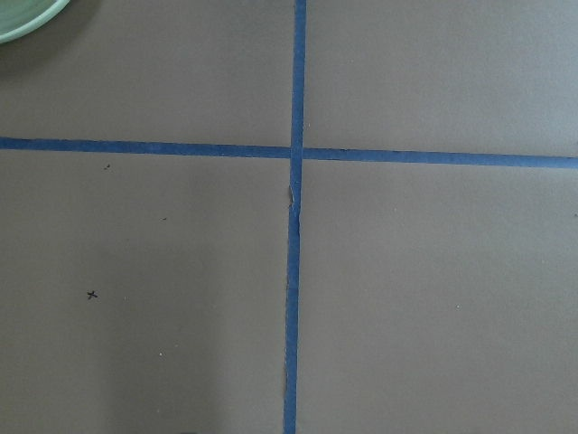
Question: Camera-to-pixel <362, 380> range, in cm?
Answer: 35.4 centimetres

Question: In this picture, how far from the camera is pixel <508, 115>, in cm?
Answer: 37.4 centimetres

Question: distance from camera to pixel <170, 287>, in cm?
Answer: 35.0 centimetres

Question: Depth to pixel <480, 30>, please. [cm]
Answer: 37.8 centimetres

